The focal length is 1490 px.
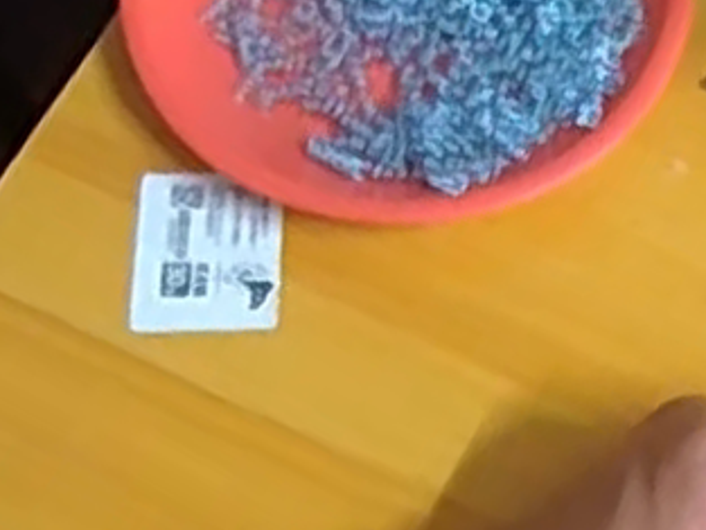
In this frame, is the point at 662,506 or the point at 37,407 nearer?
the point at 662,506

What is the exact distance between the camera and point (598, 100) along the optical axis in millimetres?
497

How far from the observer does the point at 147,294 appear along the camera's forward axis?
507 millimetres

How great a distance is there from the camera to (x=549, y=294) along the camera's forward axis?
1.632 feet

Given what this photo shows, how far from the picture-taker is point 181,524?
0.48 m

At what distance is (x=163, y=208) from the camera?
0.52 m

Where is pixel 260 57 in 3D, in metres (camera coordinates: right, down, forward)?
(-0.032, -0.074, 0.533)

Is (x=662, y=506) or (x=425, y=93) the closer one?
(x=662, y=506)

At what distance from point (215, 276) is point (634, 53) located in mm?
161

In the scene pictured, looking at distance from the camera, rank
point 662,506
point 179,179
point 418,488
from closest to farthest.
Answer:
point 662,506 < point 418,488 < point 179,179

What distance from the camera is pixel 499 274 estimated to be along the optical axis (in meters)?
0.50

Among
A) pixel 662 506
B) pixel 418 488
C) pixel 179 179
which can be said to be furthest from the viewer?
pixel 179 179

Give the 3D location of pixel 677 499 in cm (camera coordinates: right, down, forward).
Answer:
(8.5, 6.1, 38.4)

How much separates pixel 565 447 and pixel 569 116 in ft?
0.36

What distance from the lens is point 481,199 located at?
1.610 ft

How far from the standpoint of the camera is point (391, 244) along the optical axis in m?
0.51

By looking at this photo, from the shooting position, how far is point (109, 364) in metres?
0.50

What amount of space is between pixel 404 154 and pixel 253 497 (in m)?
0.12

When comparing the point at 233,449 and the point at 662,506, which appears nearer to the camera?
the point at 662,506

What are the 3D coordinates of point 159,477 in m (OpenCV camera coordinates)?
(-0.062, 0.068, 0.488)

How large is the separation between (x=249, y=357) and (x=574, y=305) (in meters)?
0.11

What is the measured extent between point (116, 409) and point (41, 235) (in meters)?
0.07
